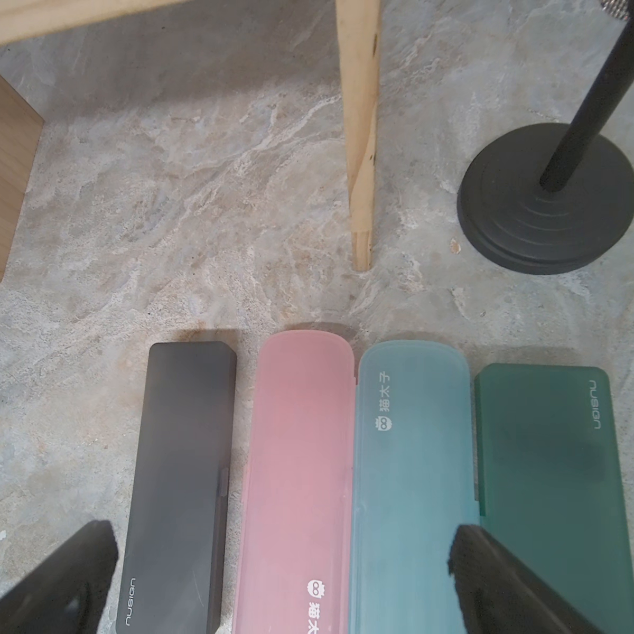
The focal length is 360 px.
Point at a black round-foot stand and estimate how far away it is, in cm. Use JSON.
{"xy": [537, 232], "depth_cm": 25.3}
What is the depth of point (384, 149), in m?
0.316
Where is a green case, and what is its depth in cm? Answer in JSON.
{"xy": [551, 490], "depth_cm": 21.1}
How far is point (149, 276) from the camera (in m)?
0.344
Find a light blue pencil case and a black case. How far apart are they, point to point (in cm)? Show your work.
Light blue pencil case: pixel (414, 492), depth: about 23.2 cm
Black case: pixel (175, 547), depth: about 25.6 cm
Gap in the image plane: about 16.9 cm
Depth gap = 25.6 - 23.2 = 2.4 cm
Total distance = sqrt(gap in the image plane^2 + depth gap^2) = sqrt(16.9^2 + 2.4^2) = 17.1 cm
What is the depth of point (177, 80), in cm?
40.0
